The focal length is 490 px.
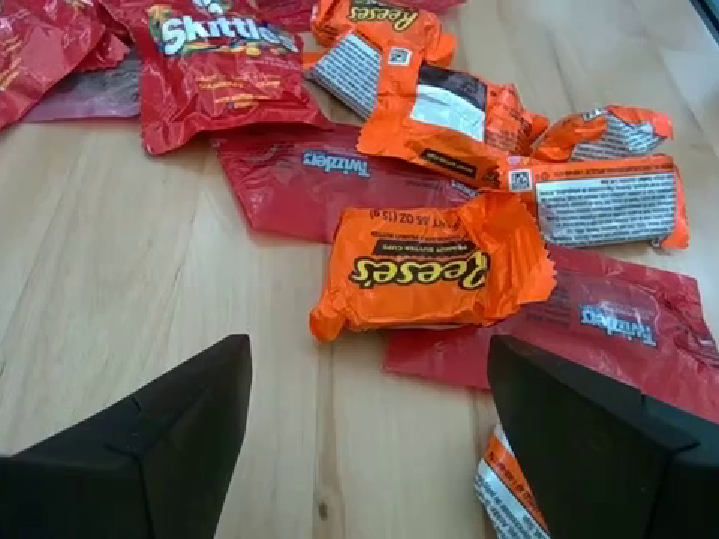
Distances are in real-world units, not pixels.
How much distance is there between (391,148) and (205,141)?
0.07 m

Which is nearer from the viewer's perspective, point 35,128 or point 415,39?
point 35,128

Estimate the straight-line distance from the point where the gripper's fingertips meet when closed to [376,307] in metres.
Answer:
0.04

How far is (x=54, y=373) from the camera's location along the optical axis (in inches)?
5.24

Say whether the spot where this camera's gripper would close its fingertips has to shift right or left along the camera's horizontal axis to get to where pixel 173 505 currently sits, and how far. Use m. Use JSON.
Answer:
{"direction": "left", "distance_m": 0.030}

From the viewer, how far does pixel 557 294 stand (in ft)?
0.55

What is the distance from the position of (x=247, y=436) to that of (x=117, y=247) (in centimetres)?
7.7

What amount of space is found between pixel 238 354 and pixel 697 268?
190mm

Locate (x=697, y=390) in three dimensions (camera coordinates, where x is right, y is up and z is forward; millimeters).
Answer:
(108, -39, 159)

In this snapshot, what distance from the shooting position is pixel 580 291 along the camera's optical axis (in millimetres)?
170

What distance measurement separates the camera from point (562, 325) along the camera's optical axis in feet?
0.53

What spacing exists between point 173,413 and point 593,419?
0.199 ft

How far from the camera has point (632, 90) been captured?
0.26 meters

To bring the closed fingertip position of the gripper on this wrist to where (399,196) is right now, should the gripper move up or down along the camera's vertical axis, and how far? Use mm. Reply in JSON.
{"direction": "up", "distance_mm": 47}

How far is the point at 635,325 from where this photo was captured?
0.17 metres

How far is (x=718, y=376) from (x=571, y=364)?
11.0cm

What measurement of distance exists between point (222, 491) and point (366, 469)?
0.06 metres

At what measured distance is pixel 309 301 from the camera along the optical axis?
16.0 cm

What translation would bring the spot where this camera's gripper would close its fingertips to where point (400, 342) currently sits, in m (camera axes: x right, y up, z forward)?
(0.009, -0.003, 0.045)

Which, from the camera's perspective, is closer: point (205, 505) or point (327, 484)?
point (205, 505)

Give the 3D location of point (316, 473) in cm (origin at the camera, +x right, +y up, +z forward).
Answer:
(-1.2, -5.6, 13.2)

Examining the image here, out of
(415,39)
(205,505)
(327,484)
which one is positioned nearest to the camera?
(205,505)

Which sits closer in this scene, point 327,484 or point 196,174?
point 327,484

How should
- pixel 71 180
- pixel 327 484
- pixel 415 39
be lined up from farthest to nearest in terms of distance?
pixel 415 39 → pixel 71 180 → pixel 327 484

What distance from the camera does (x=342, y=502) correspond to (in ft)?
0.42

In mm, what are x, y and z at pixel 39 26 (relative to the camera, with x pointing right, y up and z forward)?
(-125, 95, 183)

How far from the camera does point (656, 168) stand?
0.629 ft
